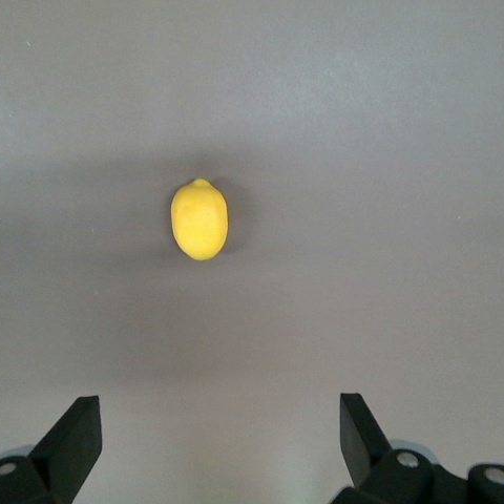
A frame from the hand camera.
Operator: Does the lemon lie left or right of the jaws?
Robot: left
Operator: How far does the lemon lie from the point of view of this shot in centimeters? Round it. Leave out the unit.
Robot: 43
